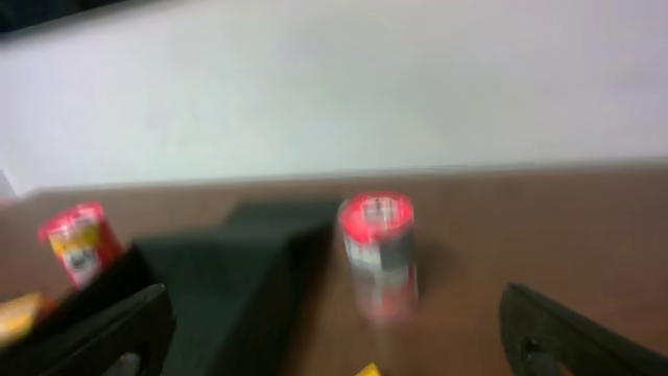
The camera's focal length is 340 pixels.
Prompt: Give me the depth of the surface at (446, 169). Tell me briefly.
Response: Looks like 61.2 centimeters.

Prompt: Which is nearer in depth, the surface at (344, 347) or the surface at (380, 128)? Tell me briefly.
Response: The surface at (344, 347) is closer.

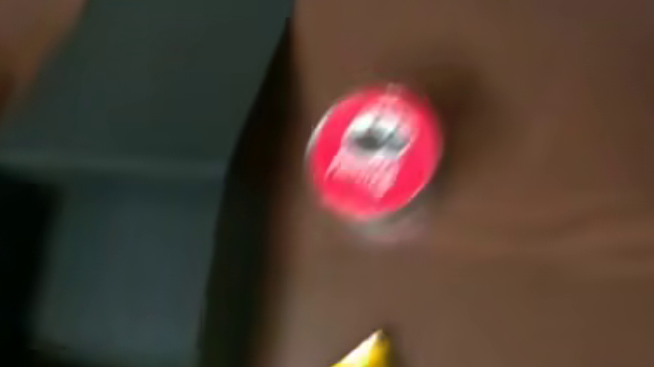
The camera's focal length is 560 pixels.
Prompt: Give me the depth of the surface at (371, 165). Tell me briefly.
Response: Looks like 31.5 centimeters.

Prompt: Which is nearer in depth, the surface at (142, 120) or the surface at (4, 51)? Tell me briefly.
Response: The surface at (142, 120) is closer.

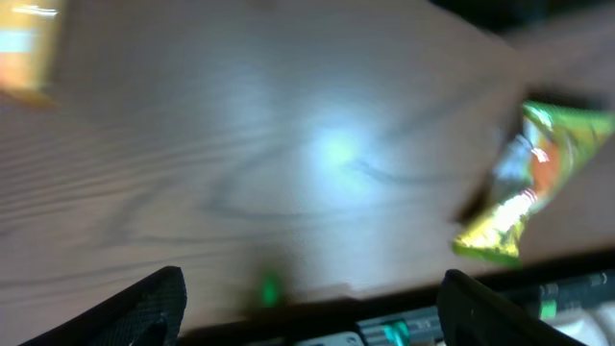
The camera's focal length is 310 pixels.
Prompt: Give me the depth of the surface at (396, 41). Tell me briefly.
Response: Looks like 17.0 centimeters.

Prompt: Which is nearer in depth, the surface at (247, 251) or the surface at (518, 131)? Tell me briefly.
Response: The surface at (518, 131) is closer.

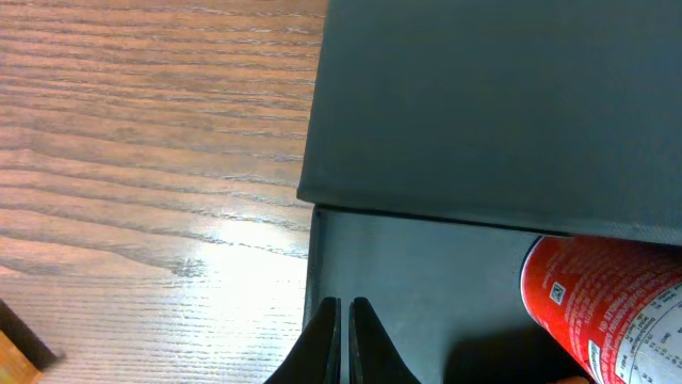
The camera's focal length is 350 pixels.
Prompt: Give me the depth of the surface at (570, 191). Tell me briefly.
Response: Looks like 10.1 centimeters.

